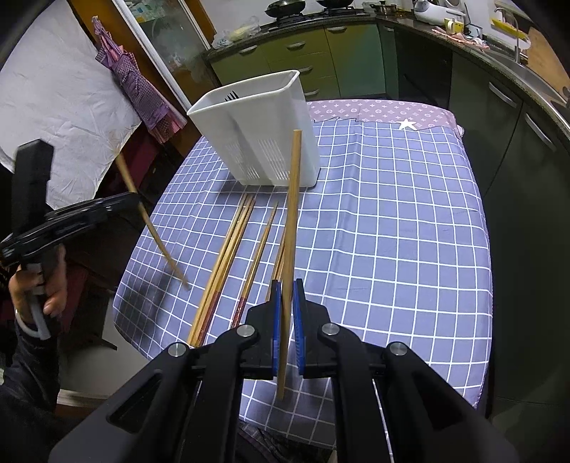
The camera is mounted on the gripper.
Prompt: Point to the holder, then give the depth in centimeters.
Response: (264, 139), 24.9 cm

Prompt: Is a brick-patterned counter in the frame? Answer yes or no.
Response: No

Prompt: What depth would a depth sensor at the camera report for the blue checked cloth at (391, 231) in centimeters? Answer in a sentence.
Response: I'd say 24.5 cm.

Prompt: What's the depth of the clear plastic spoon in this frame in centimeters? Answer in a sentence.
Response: I don't see a clear plastic spoon.

